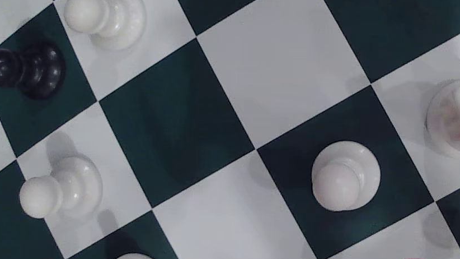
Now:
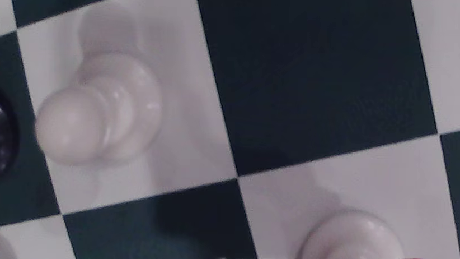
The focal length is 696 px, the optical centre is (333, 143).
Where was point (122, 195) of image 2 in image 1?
[131, 76]
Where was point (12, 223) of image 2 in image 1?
[68, 120]
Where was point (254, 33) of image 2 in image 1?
out of view
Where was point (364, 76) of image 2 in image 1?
out of view
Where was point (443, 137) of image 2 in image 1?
out of view
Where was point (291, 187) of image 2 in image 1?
[227, 35]
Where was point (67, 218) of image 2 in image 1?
[101, 104]
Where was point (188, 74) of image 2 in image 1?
out of view
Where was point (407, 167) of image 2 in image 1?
[292, 1]
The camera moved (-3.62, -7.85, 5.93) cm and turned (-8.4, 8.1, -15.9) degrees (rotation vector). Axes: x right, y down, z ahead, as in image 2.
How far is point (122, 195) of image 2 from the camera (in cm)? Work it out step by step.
Match in image 1: (131, 76)
Lens distortion: too large to triangulate
Depth by eye ≈ 12.7 cm
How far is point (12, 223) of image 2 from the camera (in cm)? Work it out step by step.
Match in image 1: (68, 120)
Lens distortion: too large to triangulate
Depth by eye ≈ 12.8 cm
